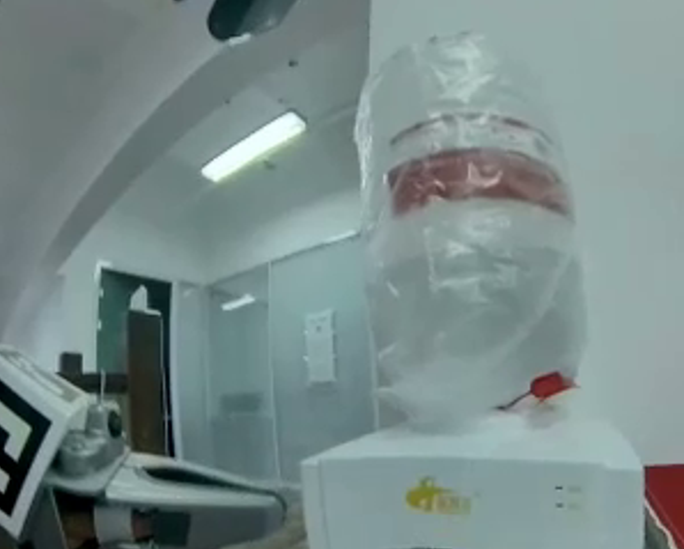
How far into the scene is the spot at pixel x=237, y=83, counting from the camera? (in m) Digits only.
1.43

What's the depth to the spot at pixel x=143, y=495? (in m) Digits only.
0.16

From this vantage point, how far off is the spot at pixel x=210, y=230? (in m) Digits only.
4.55

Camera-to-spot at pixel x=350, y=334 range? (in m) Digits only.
3.08

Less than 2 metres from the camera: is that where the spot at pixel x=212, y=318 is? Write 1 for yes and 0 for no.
0

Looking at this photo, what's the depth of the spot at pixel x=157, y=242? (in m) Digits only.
4.20

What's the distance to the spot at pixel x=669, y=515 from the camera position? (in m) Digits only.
0.17

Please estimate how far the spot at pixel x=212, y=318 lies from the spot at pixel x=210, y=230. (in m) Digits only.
1.08

